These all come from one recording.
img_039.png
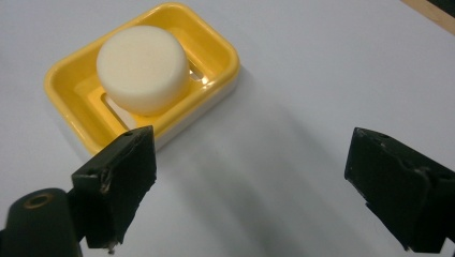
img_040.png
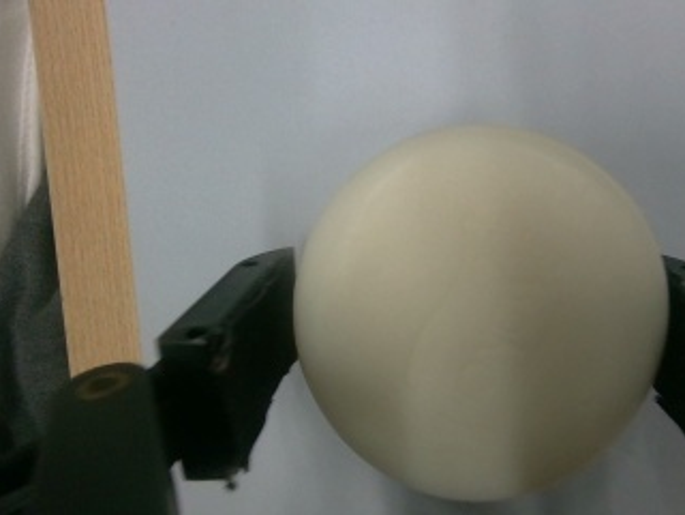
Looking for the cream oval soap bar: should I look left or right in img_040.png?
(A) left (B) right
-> (B) right
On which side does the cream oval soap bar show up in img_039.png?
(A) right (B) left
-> (B) left
